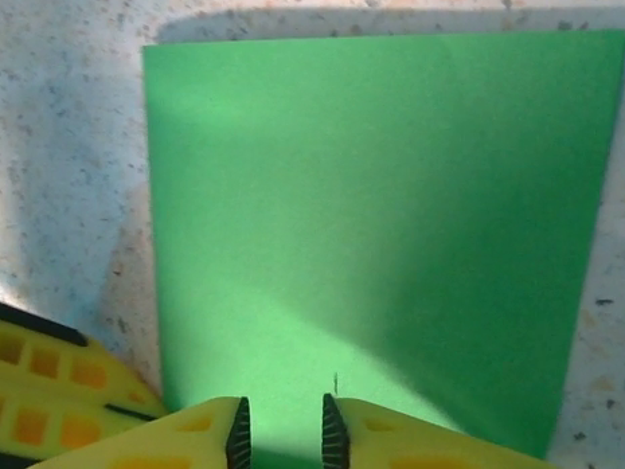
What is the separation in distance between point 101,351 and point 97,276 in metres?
0.023

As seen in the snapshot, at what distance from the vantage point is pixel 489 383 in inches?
3.64

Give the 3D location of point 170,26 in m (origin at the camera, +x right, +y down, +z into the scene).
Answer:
(-0.034, -0.050, 0.122)

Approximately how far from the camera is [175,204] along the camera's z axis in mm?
132

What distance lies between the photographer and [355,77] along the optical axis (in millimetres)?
97

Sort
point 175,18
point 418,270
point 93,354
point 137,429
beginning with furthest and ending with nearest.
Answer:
point 93,354 > point 175,18 > point 418,270 > point 137,429

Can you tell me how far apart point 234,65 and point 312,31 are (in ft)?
0.068

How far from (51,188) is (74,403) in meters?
0.073

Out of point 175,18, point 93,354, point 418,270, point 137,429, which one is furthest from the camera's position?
point 93,354

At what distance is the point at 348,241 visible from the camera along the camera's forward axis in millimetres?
104

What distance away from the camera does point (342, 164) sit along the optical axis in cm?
10.2

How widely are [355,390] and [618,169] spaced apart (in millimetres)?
63

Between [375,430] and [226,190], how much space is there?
0.065 meters

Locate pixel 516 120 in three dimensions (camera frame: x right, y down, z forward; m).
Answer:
(0.031, -0.018, 0.082)

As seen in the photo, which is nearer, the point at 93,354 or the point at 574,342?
the point at 574,342

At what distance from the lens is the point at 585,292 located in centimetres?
8.2

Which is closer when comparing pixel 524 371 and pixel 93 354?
pixel 524 371

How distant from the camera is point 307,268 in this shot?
0.364ft

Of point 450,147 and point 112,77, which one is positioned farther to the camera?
point 112,77

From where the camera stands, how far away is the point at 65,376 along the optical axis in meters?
0.136

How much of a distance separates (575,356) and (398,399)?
0.034 metres

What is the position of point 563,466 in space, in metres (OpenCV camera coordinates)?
(0.041, 0.038, 0.089)

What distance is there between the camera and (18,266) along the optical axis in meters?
0.190
